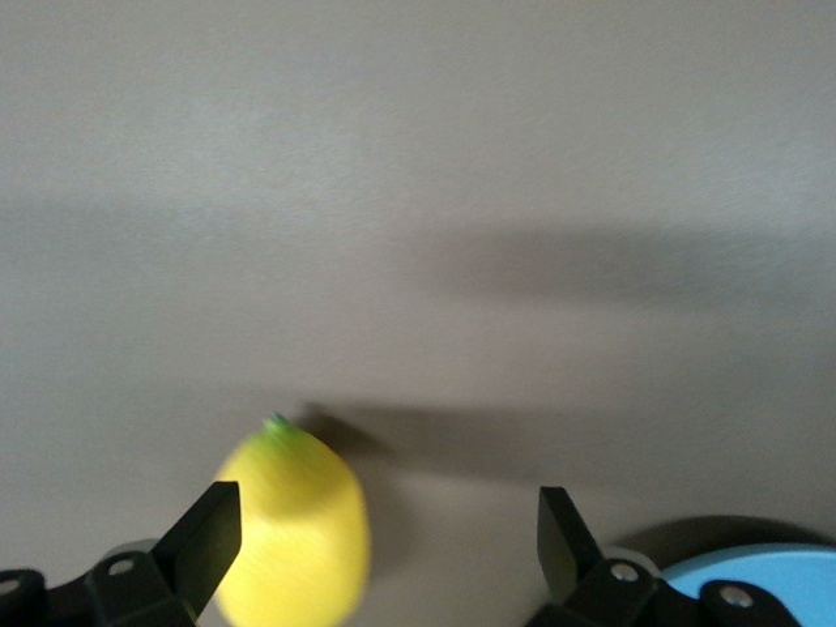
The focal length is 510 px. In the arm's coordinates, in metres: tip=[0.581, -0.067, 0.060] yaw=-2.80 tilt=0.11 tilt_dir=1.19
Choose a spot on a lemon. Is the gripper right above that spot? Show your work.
Lemon: pixel (294, 536)
Spot straight below the gripper: (409, 432)
Error right in the picture ≈ -0.038 m
Error up in the picture ≈ -0.020 m
Picture right, in the arm's axes = (cos(yaw), sin(yaw)) = (cos(-2.80), sin(-2.80)) = (-0.942, -0.335)
Picture up, in the arm's axes = (-sin(yaw), cos(yaw)) = (0.335, -0.942)
Move = error right × picture right + error up × picture up = -0.038 × (-0.942, -0.335) + (-0.020) × (0.335, -0.942) = (0.029, 0.032) m
Target = tip + move = (0.581, -0.067) + (0.029, 0.032) = (0.610, -0.035) m
Length of the move = √(0.029² + 0.032²) = 0.043 m
Lined up (within 0.02 m)? 0.043 ≥ 0.02, so no
